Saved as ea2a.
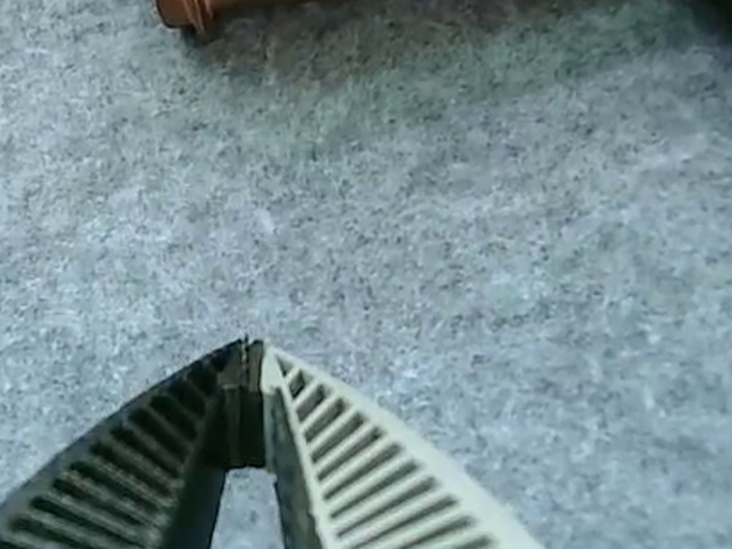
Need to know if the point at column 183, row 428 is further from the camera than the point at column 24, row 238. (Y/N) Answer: N
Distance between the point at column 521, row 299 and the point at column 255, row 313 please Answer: around 0.04 m
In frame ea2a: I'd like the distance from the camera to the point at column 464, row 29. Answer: around 0.14 m
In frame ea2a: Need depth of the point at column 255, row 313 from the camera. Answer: around 0.14 m
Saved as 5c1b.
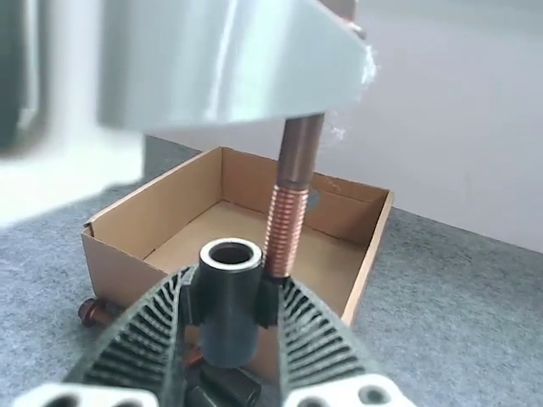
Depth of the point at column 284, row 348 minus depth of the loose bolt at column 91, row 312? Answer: around -0.18 m
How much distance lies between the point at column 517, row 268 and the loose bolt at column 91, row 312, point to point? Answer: around 0.38 m
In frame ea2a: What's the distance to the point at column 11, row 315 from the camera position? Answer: around 0.14 m
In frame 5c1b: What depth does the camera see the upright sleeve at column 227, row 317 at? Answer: around 0.11 m
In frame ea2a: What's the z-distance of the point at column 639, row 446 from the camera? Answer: around 0.13 m
